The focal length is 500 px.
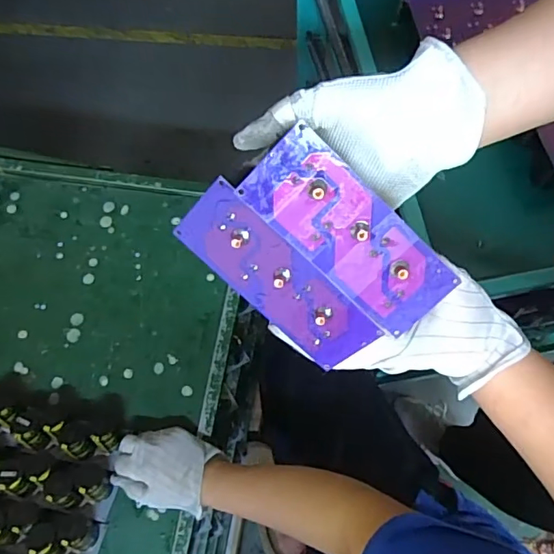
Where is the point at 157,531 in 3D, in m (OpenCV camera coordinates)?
(-0.152, 0.325, 0.634)

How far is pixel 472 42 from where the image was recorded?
0.941 feet

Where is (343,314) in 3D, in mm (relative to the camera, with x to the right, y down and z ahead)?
(41, 24, 310)

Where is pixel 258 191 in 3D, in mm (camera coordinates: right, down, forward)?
(-10, -48, 277)

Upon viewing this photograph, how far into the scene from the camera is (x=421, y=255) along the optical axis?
297mm

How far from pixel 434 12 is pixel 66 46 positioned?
1386 mm

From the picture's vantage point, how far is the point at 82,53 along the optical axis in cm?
162.6

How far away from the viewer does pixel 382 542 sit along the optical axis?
1.244ft

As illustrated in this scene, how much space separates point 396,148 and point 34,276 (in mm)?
655

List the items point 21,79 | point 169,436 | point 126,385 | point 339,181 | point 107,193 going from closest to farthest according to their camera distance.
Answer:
point 339,181
point 169,436
point 126,385
point 107,193
point 21,79

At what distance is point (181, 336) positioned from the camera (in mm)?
718

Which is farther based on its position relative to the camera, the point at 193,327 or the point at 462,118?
the point at 193,327

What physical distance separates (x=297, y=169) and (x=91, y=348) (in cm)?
55.3

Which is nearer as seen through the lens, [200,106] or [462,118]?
[462,118]

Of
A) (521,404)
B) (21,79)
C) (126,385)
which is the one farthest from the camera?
(21,79)

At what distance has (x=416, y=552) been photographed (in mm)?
361

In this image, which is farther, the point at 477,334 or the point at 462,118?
the point at 477,334

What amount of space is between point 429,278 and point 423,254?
0.016 m

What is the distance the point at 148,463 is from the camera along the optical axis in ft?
1.942

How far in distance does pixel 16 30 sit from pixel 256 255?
1.856 metres

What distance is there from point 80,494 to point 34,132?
1194 millimetres

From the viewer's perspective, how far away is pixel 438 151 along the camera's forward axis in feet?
0.953

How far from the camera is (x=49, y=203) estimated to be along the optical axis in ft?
2.656
